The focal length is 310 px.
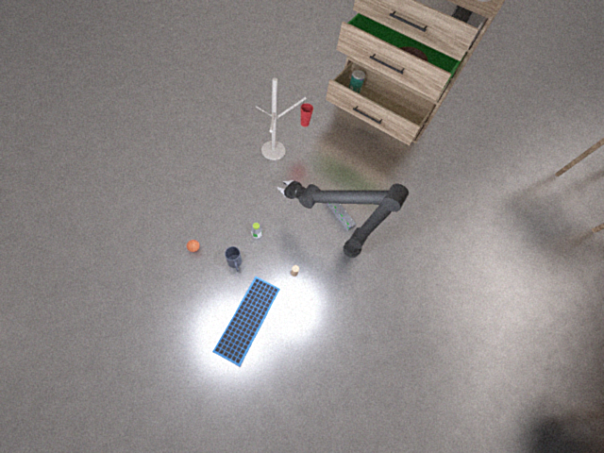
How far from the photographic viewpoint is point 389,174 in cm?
177.0

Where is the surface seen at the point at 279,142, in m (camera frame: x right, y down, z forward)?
(-0.127, -0.478, 1.780)

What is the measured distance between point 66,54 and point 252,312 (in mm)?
2031

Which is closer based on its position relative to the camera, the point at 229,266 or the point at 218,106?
the point at 229,266

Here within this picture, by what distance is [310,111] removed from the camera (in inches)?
60.51

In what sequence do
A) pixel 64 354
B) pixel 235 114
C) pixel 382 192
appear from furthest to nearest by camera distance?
pixel 235 114
pixel 64 354
pixel 382 192

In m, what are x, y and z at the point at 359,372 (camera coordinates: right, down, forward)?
(0.236, 0.602, 1.286)

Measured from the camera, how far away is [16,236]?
1408 mm

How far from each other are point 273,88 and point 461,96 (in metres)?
1.457

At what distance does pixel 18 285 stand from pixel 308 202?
4.177ft

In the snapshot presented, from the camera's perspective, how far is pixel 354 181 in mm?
1723

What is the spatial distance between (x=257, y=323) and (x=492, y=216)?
1.370 m

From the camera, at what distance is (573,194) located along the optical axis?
1829 millimetres

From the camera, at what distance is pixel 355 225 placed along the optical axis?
5.126 ft

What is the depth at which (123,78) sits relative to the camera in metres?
1.911

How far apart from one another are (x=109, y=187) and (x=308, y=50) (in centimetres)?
159.2

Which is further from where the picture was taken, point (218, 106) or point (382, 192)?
point (218, 106)

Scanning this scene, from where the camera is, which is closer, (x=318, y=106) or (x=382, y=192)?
(x=382, y=192)

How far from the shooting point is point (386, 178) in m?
1.753

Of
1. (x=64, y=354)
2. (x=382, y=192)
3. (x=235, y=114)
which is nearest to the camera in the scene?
(x=382, y=192)

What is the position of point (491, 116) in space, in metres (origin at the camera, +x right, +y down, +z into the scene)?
(1.258, -0.731, 2.070)

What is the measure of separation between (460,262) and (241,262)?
1079 millimetres

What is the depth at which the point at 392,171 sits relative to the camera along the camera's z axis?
178.1 centimetres
